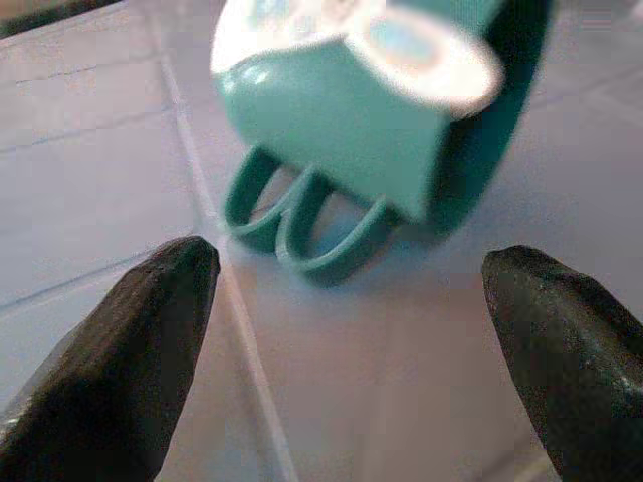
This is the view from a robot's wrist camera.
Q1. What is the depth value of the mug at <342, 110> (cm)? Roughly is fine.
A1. 11

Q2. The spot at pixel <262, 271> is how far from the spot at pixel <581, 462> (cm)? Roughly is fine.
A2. 9

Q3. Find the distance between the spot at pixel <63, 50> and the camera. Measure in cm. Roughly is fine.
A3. 29

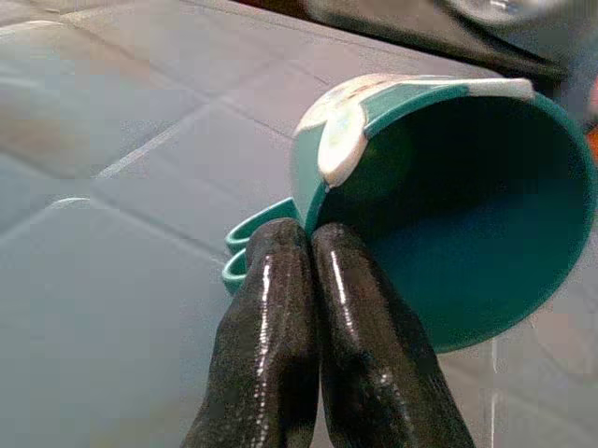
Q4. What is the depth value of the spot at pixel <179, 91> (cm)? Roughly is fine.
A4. 24

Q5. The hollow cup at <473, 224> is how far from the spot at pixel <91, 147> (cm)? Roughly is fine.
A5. 18

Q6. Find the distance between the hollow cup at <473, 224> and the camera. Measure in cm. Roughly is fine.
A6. 14

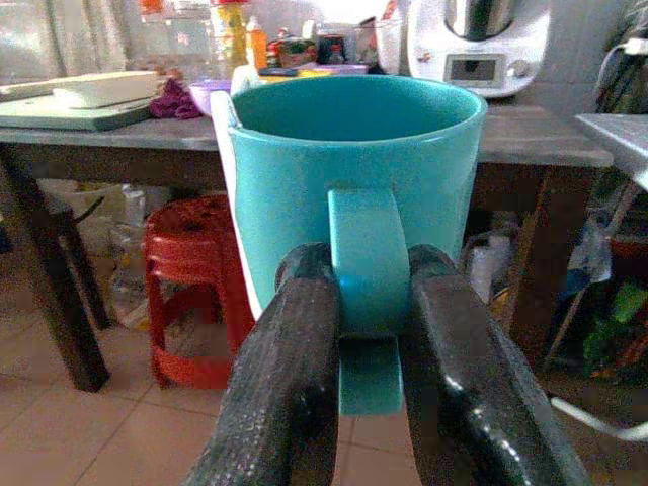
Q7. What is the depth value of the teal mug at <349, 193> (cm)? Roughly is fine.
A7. 9

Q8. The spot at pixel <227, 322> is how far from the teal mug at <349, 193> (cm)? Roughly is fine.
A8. 92

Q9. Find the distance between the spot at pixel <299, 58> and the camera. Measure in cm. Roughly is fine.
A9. 107

